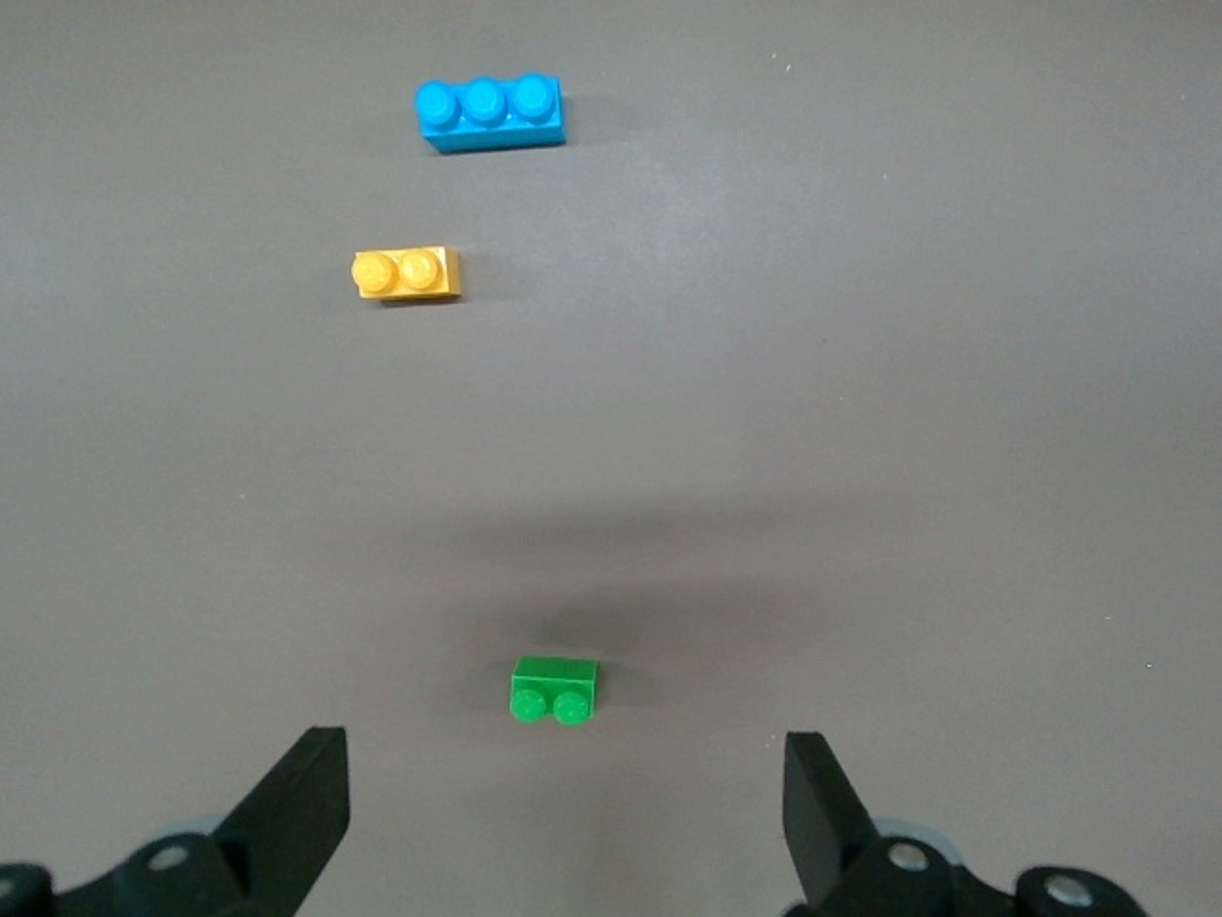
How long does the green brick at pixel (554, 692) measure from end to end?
around 64 millimeters

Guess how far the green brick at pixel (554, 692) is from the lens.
It's 554 millimeters away.

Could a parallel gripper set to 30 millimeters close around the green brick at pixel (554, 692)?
No.

